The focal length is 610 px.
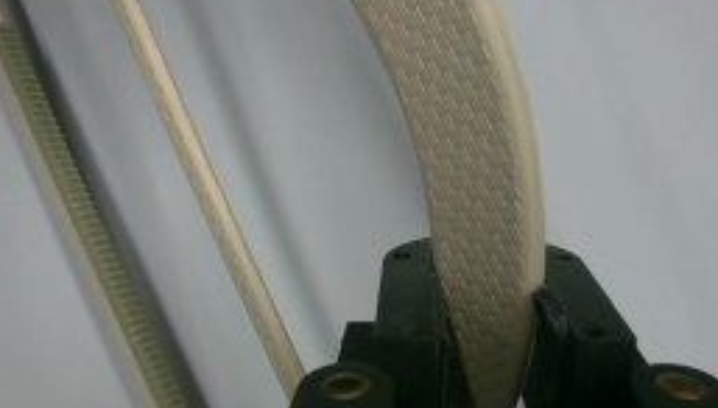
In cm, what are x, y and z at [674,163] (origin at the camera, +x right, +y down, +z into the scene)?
(11.4, -1.5, 21.0)

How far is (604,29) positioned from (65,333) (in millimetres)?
202

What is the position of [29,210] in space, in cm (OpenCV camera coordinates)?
(-8.7, 0.2, 17.1)

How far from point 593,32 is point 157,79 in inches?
5.93

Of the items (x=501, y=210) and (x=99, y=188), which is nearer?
(x=501, y=210)

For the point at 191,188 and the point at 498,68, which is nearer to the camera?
the point at 498,68

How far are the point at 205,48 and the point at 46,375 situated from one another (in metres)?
0.102

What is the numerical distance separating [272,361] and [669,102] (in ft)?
0.553

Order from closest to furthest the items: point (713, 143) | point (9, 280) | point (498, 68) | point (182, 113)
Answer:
point (498, 68) → point (9, 280) → point (182, 113) → point (713, 143)

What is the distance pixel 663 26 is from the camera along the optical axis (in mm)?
228

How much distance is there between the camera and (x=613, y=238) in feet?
0.646

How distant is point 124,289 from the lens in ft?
0.553

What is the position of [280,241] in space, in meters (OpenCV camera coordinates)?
(-0.022, 0.011, 0.179)

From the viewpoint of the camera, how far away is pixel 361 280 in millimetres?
179

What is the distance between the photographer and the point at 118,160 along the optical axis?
0.179 m

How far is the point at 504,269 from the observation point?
83 mm

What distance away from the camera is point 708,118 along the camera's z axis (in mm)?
219

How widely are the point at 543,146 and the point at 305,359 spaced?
105 mm

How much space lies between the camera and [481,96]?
7.9cm

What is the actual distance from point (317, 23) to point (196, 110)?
0.158 feet

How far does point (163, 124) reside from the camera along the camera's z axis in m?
0.184

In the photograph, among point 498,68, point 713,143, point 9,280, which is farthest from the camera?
point 713,143

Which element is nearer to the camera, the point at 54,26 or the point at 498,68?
the point at 498,68
